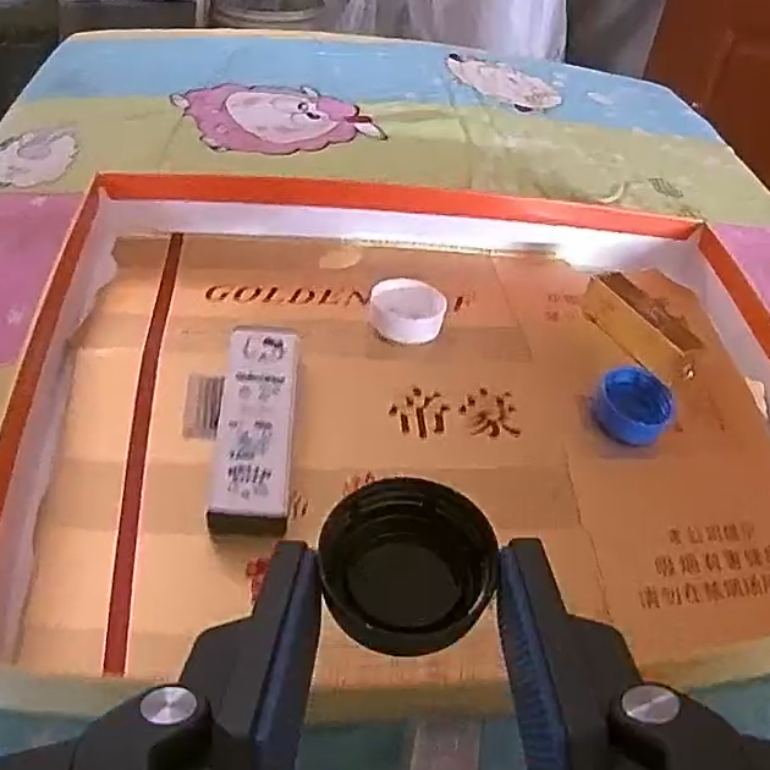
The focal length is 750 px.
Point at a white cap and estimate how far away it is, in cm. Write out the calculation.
Position in the image: (408, 311)
Edges: (368, 311), (446, 311)
Size in the image = 446 - 368 = 78 px
Physical size ≈ 3.1 cm
Distance = focal length × physical size / size in the image = 750 × 3.1 / 78 = 29.8 cm
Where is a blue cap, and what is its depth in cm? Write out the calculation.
Position in the image: (633, 410)
Edges: (600, 382), (664, 430)
Size in the image = √((664 - 600)² + (430 - 382)²) = 80 px
Physical size ≈ 3.1 cm
Distance = focal length × physical size / size in the image = 750 × 3.1 / 80 = 29.1 cm
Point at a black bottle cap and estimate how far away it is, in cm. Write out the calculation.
Position in the image: (408, 559)
Edges: (408, 478), (408, 655)
Size in the image = 655 - 478 = 177 px
Physical size ≈ 3.1 cm
Distance = focal length × physical size / size in the image = 750 × 3.1 / 177 = 13.1 cm
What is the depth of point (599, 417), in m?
0.28
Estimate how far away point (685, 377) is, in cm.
30.3
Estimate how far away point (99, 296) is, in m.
0.29
